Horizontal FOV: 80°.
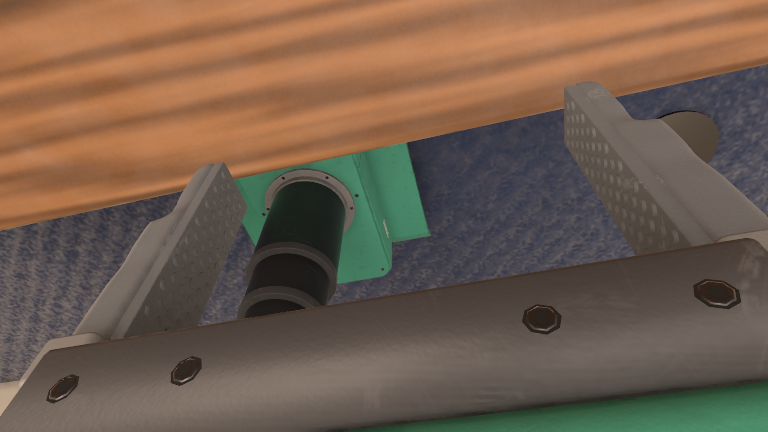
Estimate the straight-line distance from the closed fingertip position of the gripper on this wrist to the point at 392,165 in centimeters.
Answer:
91.7

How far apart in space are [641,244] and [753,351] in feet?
0.180

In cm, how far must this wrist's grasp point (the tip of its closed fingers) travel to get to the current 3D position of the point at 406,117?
21.2

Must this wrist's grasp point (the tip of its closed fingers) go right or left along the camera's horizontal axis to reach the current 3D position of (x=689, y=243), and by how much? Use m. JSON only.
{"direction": "right", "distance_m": 0.051}

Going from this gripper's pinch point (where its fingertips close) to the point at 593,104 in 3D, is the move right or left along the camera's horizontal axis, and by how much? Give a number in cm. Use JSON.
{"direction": "right", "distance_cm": 5.5}

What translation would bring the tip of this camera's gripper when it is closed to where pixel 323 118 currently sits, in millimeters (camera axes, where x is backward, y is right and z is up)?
(-206, -50, 55)

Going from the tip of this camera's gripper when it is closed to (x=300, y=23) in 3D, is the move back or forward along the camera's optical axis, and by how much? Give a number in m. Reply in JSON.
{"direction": "forward", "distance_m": 0.164}

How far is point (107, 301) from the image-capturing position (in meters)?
0.105

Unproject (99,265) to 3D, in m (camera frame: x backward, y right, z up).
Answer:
(-1.454, -0.908, -0.158)

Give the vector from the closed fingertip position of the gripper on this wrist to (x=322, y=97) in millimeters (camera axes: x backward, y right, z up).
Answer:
(-196, -49, 69)

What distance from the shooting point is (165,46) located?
1.070 ft

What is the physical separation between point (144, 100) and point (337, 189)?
24.40 inches

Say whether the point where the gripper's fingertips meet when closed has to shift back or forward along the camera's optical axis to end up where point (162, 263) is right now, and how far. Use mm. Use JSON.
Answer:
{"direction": "back", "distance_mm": 37}

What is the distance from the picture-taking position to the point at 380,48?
12.77 inches

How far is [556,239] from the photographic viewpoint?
1356mm

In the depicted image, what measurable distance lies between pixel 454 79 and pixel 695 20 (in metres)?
0.165

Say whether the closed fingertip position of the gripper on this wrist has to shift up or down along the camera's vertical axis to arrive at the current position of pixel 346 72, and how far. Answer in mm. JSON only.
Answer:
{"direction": "up", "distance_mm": 84}

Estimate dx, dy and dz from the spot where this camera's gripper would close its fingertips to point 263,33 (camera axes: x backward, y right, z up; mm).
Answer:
(-168, -87, 107)

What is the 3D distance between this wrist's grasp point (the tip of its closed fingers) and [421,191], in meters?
1.116

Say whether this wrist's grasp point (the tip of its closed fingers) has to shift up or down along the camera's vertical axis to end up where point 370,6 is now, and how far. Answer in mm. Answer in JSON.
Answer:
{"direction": "up", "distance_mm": 120}
